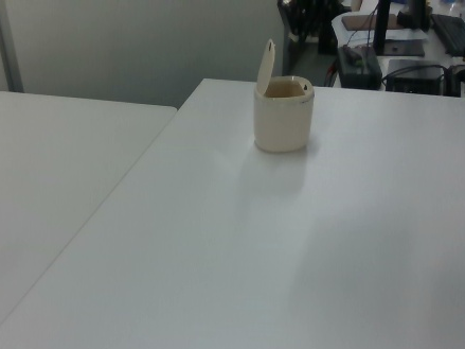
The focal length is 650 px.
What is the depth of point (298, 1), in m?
1.05
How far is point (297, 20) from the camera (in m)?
1.10
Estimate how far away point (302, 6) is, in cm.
106.0
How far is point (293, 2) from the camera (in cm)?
105.4
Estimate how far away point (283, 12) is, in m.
1.06
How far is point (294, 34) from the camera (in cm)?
109.5
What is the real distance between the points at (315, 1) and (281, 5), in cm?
5.5
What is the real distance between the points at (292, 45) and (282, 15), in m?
0.06
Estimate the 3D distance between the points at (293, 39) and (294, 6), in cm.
7.0
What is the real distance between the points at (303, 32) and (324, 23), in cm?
4.2
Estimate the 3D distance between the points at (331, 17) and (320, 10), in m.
0.04
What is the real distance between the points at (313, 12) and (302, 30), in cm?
3.6
